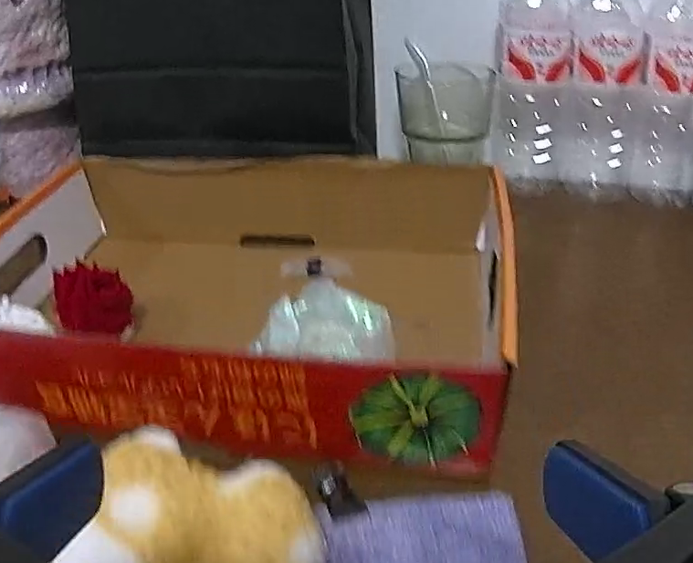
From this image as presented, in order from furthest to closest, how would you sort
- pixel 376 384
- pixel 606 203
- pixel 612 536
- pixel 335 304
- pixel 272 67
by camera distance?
pixel 606 203
pixel 272 67
pixel 335 304
pixel 376 384
pixel 612 536

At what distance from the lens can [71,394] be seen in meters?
0.332

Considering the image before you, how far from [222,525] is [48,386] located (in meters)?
0.151

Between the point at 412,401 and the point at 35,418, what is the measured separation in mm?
182

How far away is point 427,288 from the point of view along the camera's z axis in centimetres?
46.7

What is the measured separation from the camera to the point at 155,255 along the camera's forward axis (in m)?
0.523

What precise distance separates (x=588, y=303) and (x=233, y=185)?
274 mm

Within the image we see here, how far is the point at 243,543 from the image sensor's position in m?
0.235

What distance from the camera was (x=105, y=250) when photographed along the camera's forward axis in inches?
21.00

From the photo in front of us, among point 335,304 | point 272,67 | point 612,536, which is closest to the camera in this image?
point 612,536

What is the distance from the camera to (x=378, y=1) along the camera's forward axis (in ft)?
1.922

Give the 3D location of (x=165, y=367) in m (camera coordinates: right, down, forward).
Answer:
(-0.084, 0.040, 0.307)

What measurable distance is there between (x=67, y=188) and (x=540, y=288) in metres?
0.366

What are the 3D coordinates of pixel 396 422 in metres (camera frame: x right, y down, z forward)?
(0.023, 0.064, 0.303)

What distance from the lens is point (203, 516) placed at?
0.240m

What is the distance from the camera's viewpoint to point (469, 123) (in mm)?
560

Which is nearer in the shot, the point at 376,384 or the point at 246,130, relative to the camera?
the point at 376,384

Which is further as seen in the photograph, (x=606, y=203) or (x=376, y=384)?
(x=606, y=203)

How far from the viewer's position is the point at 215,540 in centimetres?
23.5

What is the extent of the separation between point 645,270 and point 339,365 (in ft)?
0.990

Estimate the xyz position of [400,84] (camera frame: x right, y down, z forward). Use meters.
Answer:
(0.046, -0.168, 0.562)

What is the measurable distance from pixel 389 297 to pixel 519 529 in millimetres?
208

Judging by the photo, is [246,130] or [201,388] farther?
[246,130]
